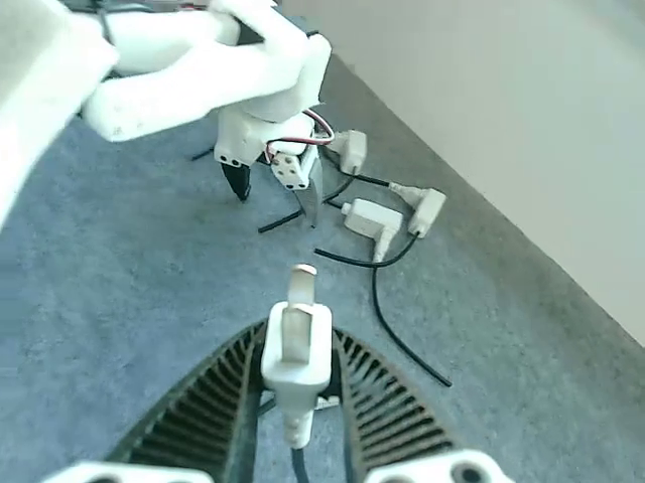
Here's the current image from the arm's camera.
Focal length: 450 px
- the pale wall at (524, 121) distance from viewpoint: 19 inches
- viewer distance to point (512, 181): 21 inches
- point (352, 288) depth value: 16 inches
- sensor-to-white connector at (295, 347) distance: 4 inches
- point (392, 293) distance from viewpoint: 16 inches
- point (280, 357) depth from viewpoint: 4 inches
